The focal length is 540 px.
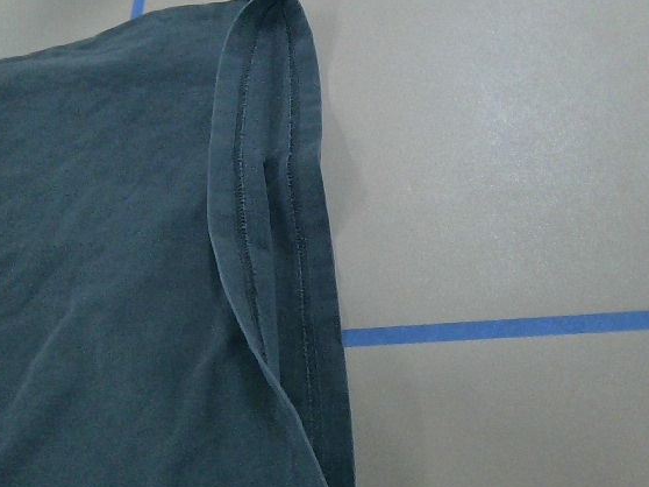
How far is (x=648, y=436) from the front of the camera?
0.251m

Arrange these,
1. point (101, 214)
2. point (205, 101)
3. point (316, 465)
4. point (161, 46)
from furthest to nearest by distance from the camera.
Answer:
point (161, 46) > point (205, 101) > point (101, 214) > point (316, 465)

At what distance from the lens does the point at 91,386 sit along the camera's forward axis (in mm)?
313

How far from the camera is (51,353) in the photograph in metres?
0.325

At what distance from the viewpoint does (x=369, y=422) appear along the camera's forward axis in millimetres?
280

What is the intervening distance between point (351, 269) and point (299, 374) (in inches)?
2.61

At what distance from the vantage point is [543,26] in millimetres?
352

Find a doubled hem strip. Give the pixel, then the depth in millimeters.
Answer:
[273,253], 323 millimeters

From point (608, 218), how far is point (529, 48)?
128mm

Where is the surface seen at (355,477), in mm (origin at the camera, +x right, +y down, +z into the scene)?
(15, 116, 269)

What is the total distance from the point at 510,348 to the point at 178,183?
0.749 feet

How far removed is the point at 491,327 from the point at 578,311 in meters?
0.046

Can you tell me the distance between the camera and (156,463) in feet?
0.954

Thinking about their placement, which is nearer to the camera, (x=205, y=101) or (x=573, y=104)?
(x=573, y=104)

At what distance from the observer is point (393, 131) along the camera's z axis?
0.345 m

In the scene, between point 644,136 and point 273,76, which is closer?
point 644,136

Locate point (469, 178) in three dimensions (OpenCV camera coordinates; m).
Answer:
(0.087, -0.039, 0.321)

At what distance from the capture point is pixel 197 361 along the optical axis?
0.308m
